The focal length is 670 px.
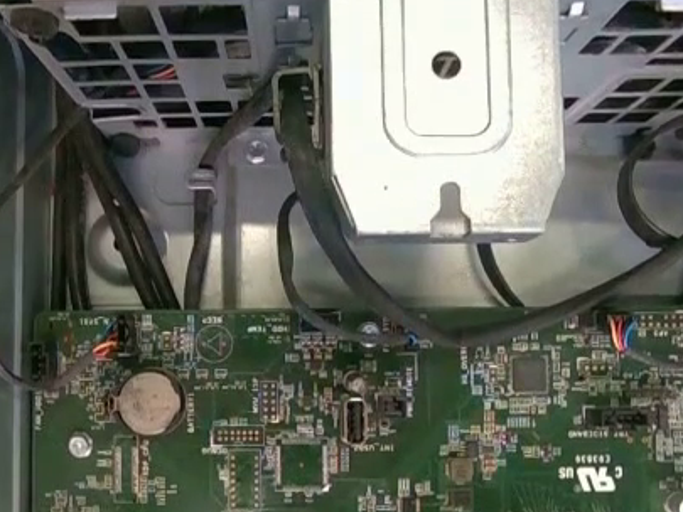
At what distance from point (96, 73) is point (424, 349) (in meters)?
0.129

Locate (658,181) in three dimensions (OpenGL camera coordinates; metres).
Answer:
(0.110, 0.026, -0.248)

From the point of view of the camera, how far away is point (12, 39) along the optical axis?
208mm

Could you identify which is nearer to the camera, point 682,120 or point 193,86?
point 193,86

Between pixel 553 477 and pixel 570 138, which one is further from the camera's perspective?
pixel 570 138

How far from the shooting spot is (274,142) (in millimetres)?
236

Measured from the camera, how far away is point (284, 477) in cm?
20.9

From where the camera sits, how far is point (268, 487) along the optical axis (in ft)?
0.683

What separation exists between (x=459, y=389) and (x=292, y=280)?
0.212 feet

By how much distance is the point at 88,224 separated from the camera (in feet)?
0.763

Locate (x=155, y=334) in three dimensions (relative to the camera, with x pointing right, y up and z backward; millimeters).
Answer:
(-61, -25, -213)

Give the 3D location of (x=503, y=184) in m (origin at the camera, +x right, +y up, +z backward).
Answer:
(0.033, 0.014, -0.143)

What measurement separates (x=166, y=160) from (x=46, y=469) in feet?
0.372

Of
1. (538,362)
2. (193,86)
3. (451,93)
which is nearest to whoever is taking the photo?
(451,93)

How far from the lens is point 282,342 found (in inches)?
8.49

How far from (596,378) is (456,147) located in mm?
115

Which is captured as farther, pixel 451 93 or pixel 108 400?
pixel 108 400

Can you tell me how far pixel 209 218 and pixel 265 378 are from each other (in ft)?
0.200

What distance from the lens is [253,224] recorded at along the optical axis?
0.235 m

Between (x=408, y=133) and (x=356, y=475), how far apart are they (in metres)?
0.117

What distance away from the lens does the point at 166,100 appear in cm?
20.5

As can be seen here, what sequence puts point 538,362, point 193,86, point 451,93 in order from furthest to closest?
point 538,362 > point 193,86 > point 451,93

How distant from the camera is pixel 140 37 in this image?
0.166 meters
